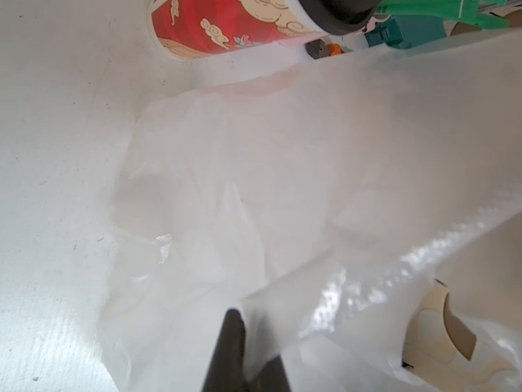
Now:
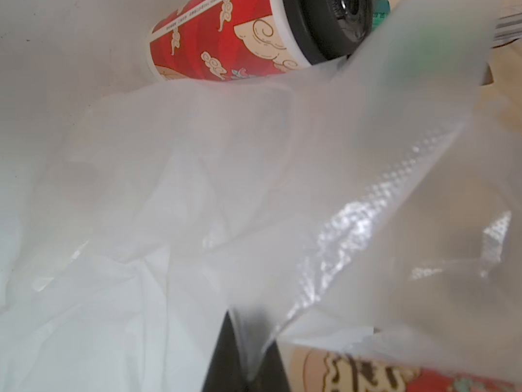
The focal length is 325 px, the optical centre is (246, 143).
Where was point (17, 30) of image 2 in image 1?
[8, 7]
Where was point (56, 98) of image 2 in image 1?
[54, 77]
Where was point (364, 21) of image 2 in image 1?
out of view
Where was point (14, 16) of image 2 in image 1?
out of view
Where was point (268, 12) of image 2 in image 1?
out of view
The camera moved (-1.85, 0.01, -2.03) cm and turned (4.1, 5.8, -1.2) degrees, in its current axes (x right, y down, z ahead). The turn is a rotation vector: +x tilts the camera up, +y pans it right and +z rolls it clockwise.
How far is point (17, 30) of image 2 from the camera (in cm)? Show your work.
Match in image 1: (8, 7)
Lens distortion: small, but non-square pixels can throw off triangulation
Estimated depth ≈ 21.9 cm
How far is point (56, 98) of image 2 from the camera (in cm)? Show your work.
Match in image 1: (54, 77)
Lens distortion: small
Without the rotation = (54, 77) rotated by (-4.1, -5.8, 1.2) degrees = (11, 93)
Disparity in x = 11 - 56 = -45 px
Pixels from centre = 11 - 246 = -235 px
Depth = (focal length × move right - pixels from centre × move ahead) / disparity = (325 × (-1.85) - (-235) × (-2.03)) / (-45) = (-601.25 - 477.05) / (-45) = -1078.3 / (-45) = 24.0 cm
